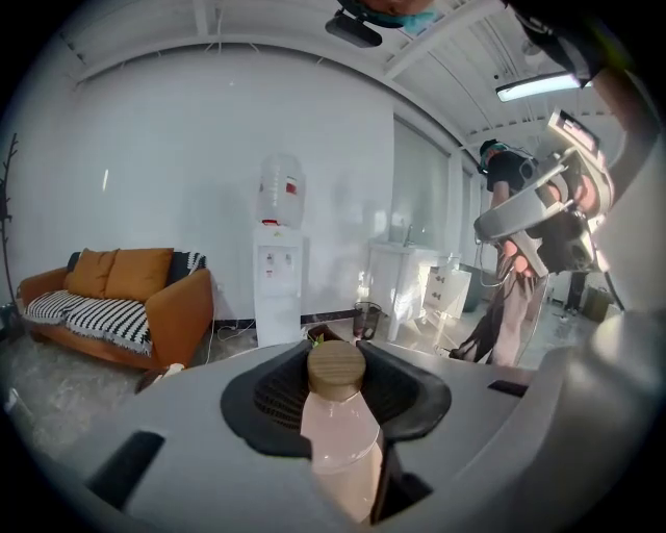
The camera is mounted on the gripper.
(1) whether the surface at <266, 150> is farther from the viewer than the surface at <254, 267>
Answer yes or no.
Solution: yes
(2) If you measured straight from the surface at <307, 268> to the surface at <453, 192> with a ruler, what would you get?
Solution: 2.89 meters
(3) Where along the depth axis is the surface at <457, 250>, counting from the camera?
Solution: 2.34 meters
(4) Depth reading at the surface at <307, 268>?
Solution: 1.36 meters
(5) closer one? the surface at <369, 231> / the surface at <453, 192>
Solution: the surface at <369, 231>
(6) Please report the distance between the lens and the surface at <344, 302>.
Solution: 1.58 meters
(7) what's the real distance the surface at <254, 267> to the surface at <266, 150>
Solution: 0.95 meters
